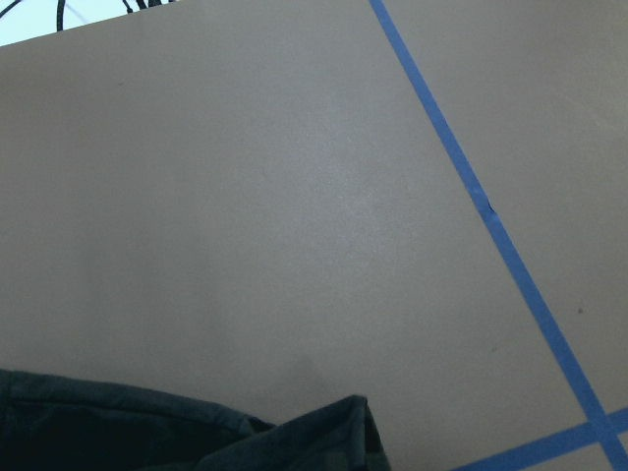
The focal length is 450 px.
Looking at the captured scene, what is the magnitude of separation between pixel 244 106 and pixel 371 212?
0.128m

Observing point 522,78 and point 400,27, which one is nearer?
point 522,78

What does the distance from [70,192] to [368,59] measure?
0.237m

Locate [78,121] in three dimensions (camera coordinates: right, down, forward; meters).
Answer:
(-0.175, -0.085, 0.338)

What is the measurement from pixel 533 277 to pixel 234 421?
0.187 m

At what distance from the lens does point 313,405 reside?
0.793 feet

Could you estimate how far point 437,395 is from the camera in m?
0.240

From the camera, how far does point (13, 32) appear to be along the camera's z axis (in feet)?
1.790

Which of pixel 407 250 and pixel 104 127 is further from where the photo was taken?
pixel 104 127

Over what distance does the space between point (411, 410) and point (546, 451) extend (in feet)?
0.224

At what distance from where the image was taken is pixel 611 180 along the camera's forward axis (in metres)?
0.292

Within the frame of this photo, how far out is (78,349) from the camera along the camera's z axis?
26.3 cm

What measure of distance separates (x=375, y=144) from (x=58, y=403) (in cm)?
24.7

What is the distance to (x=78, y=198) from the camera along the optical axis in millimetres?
308

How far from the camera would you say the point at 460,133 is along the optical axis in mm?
314

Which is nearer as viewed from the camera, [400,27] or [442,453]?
[442,453]

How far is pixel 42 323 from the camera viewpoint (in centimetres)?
27.1

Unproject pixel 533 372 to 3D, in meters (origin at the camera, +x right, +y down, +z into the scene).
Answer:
(0.117, 0.073, 0.243)

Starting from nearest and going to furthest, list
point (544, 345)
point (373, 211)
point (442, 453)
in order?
1. point (442, 453)
2. point (544, 345)
3. point (373, 211)

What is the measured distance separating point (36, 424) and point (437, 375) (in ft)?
0.707

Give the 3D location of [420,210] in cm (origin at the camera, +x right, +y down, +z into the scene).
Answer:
(6.8, -1.6, 28.9)

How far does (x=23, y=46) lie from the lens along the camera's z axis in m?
0.377

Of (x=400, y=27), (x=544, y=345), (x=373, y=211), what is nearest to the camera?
(x=544, y=345)
